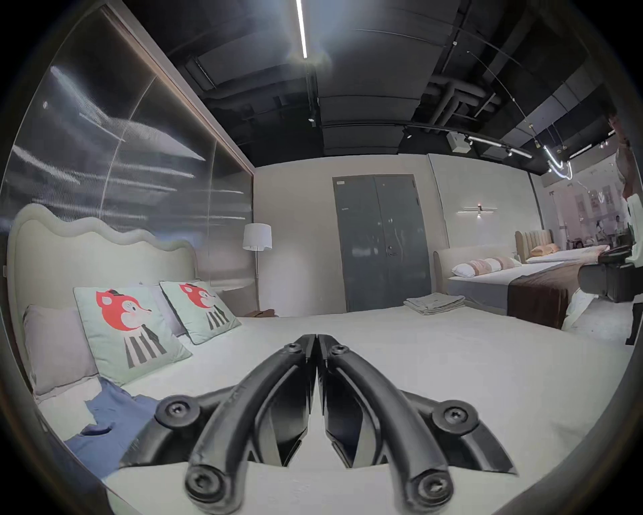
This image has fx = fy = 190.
### How far from the camera would you say the surface at (398, 267) is? Measure in metres. Digits only.
2.83

### Does the surface at (205, 202) or the surface at (400, 175) sit farther from the camera?
surface at (400, 175)

### Estimate the distance from the camera to the surface at (323, 273). Measure in metres. Digits only.
2.88

### Distance between the surface at (323, 273) and the surface at (400, 175) please
Measure in metres. Digits only.
2.13

### How far away does the surface at (387, 228) sit from the point where this was shot? Measure in metres. Digits only.
2.89

